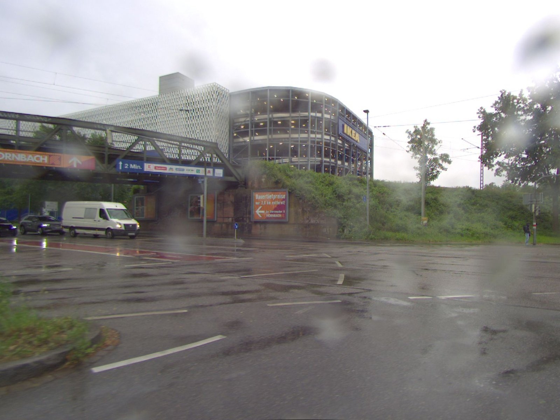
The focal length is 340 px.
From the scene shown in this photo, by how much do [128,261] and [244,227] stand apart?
21240 millimetres

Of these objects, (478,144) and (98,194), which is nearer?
(478,144)

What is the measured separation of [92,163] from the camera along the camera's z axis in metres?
28.9

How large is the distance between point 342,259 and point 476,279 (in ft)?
16.0

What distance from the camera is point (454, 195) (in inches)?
1688

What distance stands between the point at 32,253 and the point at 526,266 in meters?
18.4

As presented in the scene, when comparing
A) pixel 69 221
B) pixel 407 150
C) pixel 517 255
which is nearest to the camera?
pixel 517 255

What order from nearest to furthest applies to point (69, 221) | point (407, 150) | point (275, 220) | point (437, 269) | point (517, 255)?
point (437, 269), point (517, 255), point (69, 221), point (275, 220), point (407, 150)

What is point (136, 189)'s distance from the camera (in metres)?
41.3

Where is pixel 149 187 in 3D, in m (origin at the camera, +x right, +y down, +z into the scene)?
(-14.78, -2.49, 40.49)

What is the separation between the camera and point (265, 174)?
3217 centimetres

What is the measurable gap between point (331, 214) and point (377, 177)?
14391 millimetres

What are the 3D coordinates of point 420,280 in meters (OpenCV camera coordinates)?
(3.46, 1.66, 8.23)

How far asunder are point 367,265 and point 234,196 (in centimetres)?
2427

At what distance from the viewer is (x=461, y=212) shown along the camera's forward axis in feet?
119

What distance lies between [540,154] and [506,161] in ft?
13.3

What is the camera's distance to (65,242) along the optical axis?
27369mm

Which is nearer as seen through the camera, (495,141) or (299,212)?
(299,212)

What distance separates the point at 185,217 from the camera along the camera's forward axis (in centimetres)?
3709

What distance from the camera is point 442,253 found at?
14492 millimetres

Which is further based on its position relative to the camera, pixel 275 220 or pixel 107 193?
pixel 107 193

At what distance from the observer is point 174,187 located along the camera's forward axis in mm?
40229

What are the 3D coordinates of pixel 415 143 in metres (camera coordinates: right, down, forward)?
(14.86, -7.02, 36.92)
